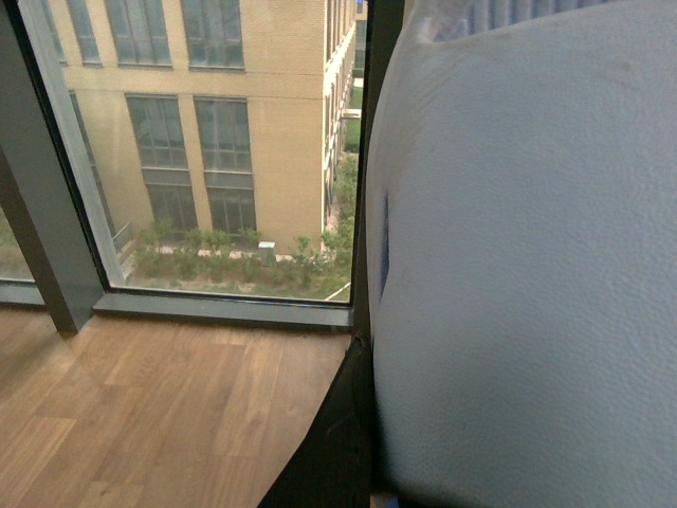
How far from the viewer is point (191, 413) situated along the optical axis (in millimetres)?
818

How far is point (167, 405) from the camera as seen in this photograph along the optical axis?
83.3 centimetres

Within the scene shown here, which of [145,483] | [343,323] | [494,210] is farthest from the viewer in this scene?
[343,323]

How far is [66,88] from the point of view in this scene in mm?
820

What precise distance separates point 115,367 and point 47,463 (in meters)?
0.220

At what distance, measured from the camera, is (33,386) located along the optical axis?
0.875 m

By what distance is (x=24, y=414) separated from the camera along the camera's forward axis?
32.26 inches

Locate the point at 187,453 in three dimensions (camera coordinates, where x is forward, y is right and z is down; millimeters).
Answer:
(744, -267, 343)

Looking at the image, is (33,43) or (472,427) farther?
(33,43)

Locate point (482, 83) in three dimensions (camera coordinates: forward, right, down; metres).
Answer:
(0.065, 0.023, -0.028)

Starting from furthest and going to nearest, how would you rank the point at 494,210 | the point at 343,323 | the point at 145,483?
the point at 343,323 > the point at 145,483 > the point at 494,210

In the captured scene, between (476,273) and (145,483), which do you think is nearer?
(476,273)

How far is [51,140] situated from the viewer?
0.852 m

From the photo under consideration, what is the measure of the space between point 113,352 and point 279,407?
42.3cm

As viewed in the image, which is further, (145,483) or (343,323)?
(343,323)

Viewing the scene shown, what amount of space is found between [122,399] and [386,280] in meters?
0.935

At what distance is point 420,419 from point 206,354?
952mm

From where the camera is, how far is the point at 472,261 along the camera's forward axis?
6.4 centimetres

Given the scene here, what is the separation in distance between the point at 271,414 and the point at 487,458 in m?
0.809

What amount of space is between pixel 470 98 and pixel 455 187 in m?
0.014

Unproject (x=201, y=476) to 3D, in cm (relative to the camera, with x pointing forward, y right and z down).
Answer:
(70.8, -23.1, 36.6)

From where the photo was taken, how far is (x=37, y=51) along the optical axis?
76.1cm

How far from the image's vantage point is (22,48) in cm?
76.2
